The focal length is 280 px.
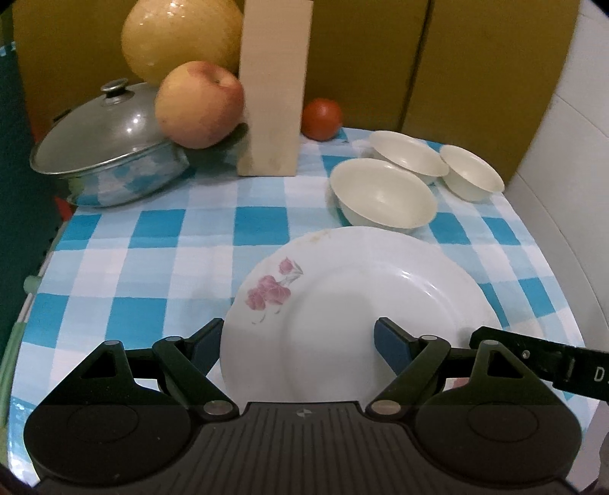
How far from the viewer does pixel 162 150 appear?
0.235m

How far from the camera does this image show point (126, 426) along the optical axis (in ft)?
0.155

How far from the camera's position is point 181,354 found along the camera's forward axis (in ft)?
0.286

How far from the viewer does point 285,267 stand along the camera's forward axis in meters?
0.170

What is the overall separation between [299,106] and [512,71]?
445 mm

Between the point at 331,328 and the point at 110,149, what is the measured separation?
0.381 meters

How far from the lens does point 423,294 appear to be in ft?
0.568

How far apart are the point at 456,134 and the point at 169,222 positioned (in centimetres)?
52.5

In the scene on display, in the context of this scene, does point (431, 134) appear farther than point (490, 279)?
Yes

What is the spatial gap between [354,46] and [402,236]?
348mm

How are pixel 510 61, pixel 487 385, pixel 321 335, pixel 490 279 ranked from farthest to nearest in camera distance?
pixel 510 61 > pixel 490 279 > pixel 321 335 > pixel 487 385

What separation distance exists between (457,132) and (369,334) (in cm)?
49.8

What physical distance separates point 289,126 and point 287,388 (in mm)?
268

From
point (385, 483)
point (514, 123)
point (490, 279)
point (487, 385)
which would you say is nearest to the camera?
point (385, 483)

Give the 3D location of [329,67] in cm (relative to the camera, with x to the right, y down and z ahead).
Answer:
(4.0, -30.0, 37.1)

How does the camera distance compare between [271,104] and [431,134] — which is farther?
[431,134]

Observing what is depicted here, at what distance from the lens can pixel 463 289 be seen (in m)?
0.168

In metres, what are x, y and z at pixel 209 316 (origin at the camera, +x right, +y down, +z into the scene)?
(-0.076, 0.045, 0.215)

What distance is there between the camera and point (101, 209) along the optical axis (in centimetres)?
27.4

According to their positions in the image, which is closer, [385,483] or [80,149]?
[385,483]

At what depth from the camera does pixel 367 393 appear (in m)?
0.143

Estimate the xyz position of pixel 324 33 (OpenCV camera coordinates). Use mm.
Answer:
(31, -335, 322)

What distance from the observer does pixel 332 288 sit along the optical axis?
17.2 cm
